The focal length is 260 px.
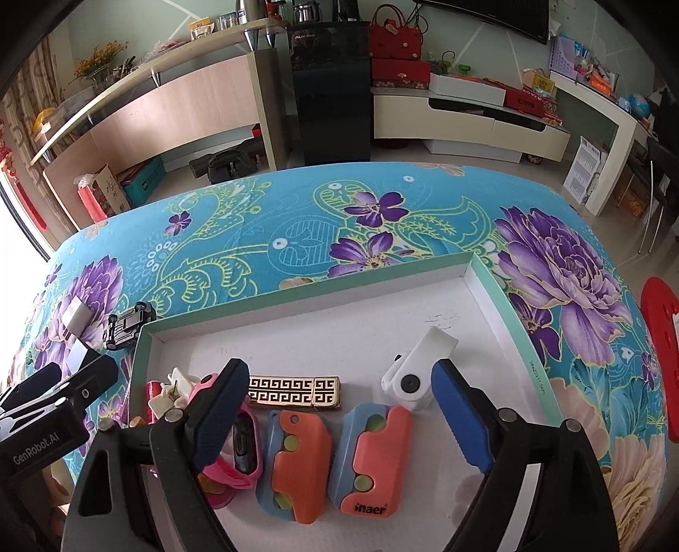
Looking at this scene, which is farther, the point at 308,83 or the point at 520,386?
the point at 308,83

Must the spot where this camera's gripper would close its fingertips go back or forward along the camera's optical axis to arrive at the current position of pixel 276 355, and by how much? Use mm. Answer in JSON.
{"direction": "forward", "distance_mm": 58}

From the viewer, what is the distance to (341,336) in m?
0.19

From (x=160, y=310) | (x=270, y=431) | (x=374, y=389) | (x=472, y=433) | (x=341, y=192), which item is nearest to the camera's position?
(x=472, y=433)

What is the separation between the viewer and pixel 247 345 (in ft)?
0.63

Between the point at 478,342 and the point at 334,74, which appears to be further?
the point at 334,74

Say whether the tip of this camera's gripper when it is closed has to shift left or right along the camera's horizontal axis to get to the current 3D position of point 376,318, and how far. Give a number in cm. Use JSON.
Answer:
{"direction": "right", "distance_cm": 2.8}

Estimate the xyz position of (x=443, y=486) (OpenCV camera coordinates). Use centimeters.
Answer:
(6.7, 12.4, 12.2)

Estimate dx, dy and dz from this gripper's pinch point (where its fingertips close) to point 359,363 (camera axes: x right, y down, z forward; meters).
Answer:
(0.014, 0.014, 0.050)

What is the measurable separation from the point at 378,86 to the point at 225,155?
81.6 centimetres

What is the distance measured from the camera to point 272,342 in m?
0.19

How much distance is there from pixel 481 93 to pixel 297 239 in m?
1.37

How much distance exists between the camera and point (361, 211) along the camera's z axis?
26.8 centimetres

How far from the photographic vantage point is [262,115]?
0.70 meters

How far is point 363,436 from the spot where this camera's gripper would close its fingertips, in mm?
48

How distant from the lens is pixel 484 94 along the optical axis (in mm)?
873

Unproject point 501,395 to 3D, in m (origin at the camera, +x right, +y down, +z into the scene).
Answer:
(0.119, 0.075, 0.152)

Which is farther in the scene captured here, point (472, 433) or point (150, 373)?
point (150, 373)

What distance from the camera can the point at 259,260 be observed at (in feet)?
0.79

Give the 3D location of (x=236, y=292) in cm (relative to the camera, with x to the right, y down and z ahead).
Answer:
(-9.2, 0.1, 22.4)

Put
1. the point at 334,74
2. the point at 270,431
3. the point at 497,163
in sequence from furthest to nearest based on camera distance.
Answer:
the point at 497,163 > the point at 334,74 > the point at 270,431

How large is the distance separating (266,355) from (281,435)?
0.223 ft

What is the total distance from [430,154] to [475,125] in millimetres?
311

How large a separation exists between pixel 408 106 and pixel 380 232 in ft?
3.54

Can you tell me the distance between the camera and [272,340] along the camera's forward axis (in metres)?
0.19

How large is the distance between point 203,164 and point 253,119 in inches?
13.53

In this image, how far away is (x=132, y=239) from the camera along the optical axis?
0.28 meters
